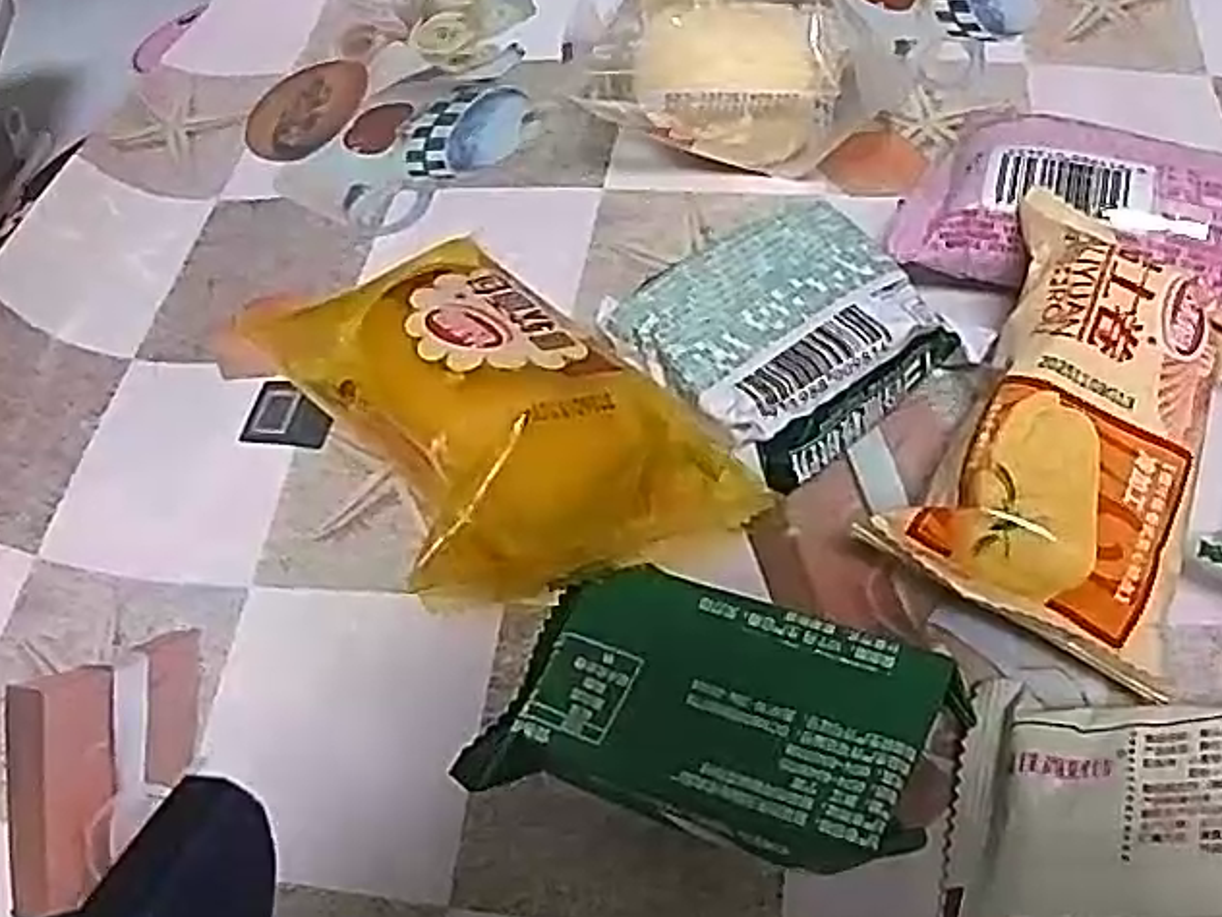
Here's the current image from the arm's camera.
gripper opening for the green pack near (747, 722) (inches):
1.7
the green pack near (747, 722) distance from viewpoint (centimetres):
19.9
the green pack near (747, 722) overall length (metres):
0.081
